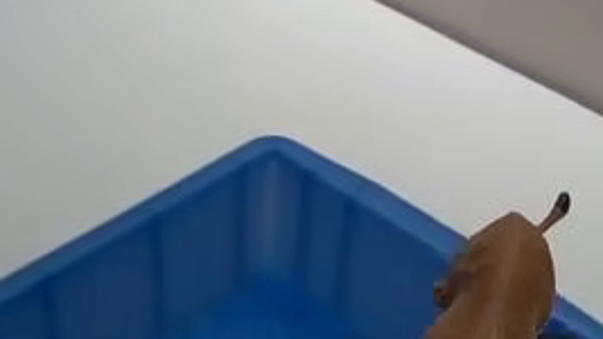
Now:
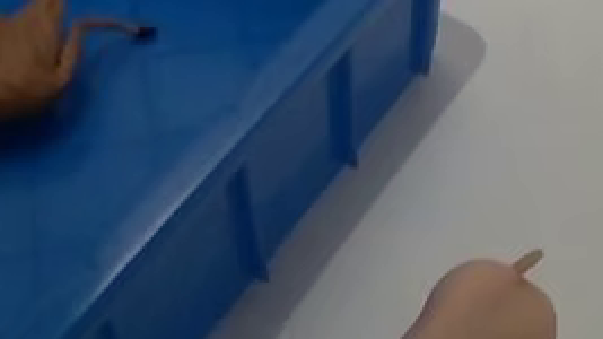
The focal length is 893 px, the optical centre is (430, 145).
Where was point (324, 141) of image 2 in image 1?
out of view
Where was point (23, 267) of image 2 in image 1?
out of view
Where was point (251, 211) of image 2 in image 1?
out of view
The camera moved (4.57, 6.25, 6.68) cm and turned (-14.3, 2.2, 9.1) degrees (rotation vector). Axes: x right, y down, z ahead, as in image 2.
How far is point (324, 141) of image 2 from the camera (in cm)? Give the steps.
Same point in image 1: out of view, so can't triangulate
Depth ~ 25.2 cm
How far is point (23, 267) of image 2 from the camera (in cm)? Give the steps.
Same point in image 1: out of view, so can't triangulate
Depth ~ 24.4 cm
